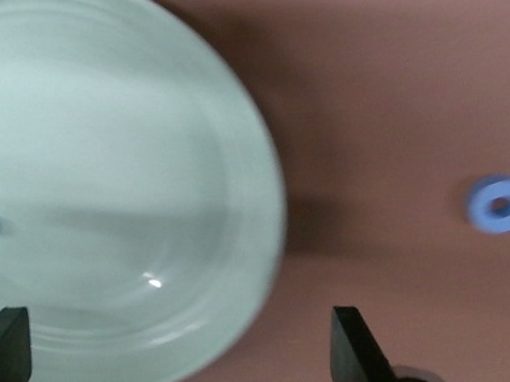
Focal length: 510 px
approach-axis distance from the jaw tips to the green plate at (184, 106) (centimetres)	5.1
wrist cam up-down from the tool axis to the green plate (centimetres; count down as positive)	-6.6
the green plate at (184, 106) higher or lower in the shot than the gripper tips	higher
